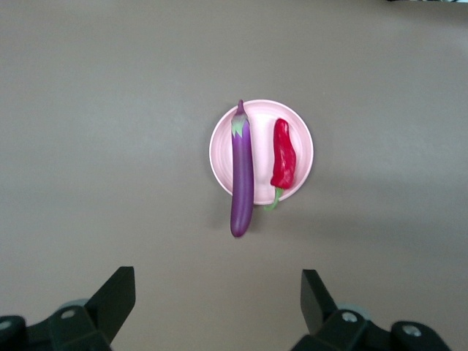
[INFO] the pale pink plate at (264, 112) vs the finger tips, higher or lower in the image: higher
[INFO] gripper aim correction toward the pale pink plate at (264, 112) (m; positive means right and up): (0.064, 0.155)
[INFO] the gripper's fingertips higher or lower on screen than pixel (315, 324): higher
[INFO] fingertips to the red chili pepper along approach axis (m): 0.366
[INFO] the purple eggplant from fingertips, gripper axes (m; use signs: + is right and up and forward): (0.022, 0.057, 0.355)
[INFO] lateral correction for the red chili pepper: right
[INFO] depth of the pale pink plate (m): 0.550
